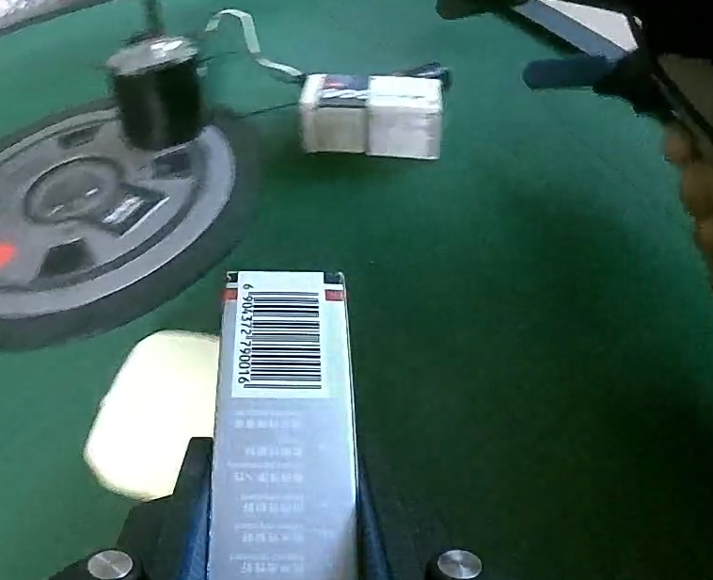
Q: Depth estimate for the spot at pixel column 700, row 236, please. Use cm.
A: About 17.1 centimeters.
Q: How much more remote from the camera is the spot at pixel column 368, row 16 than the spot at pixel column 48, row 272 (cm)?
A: The spot at pixel column 368, row 16 is 21.9 centimeters farther back.
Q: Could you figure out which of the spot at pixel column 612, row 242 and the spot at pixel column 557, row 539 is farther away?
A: The spot at pixel column 612, row 242, by depth.
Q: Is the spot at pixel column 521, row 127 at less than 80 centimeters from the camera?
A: Yes
